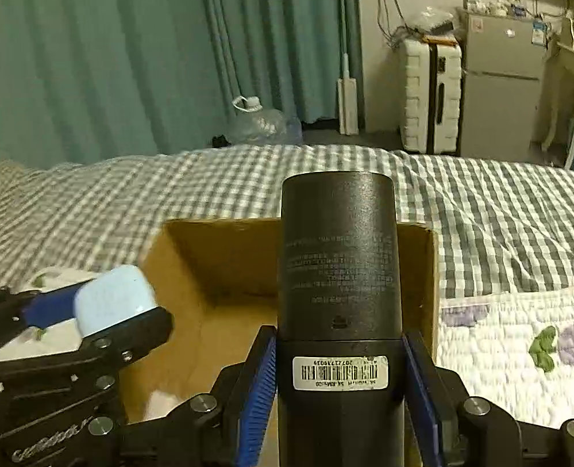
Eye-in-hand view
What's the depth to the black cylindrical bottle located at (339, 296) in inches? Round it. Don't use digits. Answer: four inches
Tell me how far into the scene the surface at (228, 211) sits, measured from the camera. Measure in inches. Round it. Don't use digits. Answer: seventeen inches
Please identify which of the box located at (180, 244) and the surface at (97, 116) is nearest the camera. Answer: the box located at (180, 244)
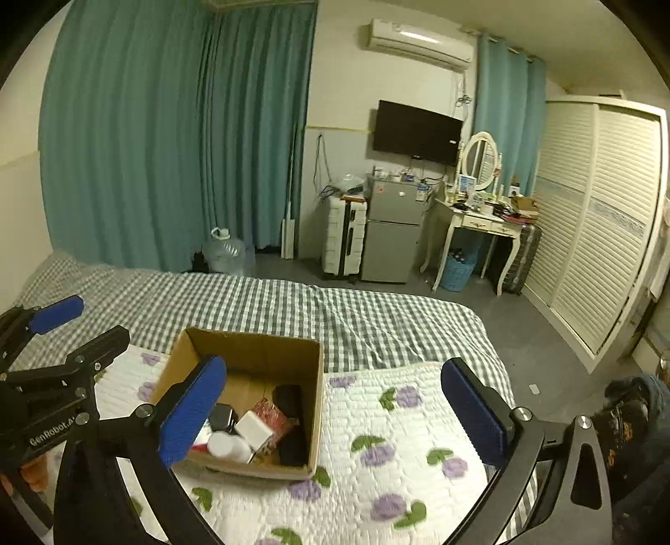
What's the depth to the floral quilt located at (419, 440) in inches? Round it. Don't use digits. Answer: thirteen inches
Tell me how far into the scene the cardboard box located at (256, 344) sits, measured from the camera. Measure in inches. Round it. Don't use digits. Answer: fifteen inches
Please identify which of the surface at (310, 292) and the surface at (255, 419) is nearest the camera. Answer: the surface at (255, 419)
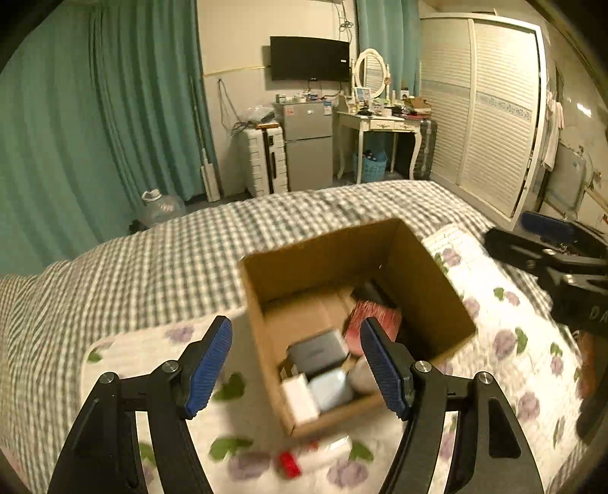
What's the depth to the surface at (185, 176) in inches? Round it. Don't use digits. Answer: seventy-five inches
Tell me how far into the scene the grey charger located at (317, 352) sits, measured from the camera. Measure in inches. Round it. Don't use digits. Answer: ten inches
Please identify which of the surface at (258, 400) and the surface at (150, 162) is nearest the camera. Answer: the surface at (258, 400)
